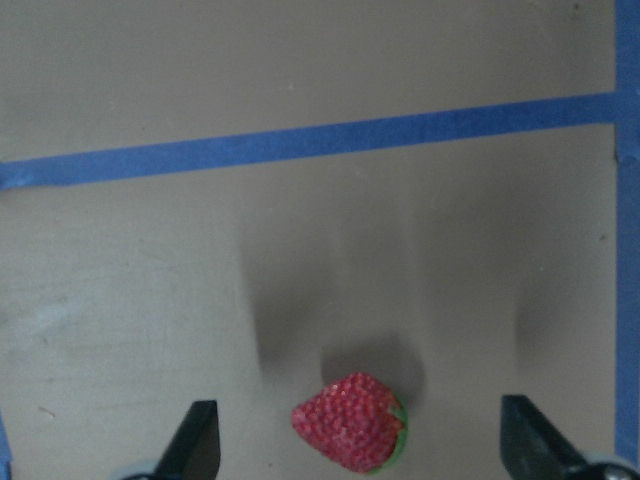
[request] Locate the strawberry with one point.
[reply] 350,436
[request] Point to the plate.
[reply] I can't find the plate in this picture.
